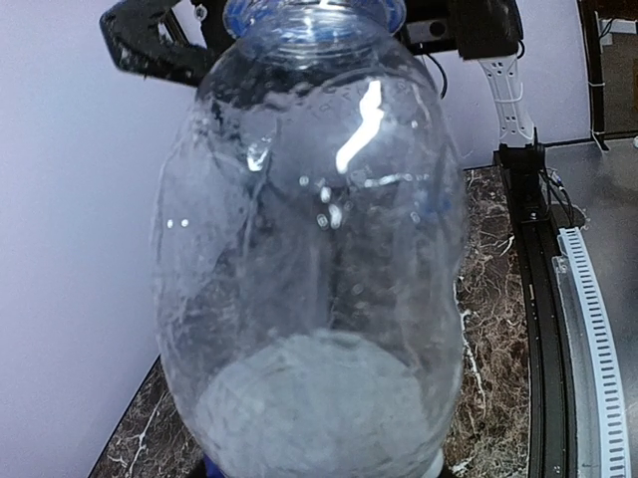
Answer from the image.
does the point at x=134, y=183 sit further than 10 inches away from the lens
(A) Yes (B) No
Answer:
A
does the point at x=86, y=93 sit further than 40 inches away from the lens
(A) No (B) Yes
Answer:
A
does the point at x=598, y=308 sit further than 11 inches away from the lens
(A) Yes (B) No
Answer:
A
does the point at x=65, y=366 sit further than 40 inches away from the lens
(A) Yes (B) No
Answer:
B
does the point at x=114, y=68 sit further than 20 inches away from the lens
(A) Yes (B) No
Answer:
A
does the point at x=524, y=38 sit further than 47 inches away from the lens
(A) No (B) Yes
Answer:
A
